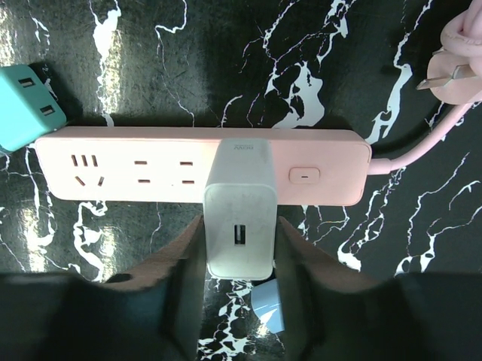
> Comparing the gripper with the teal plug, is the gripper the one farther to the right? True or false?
true
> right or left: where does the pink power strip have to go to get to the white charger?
right
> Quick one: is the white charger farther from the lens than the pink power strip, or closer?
closer
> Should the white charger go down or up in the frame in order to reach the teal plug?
up
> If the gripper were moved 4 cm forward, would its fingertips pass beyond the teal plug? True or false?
false
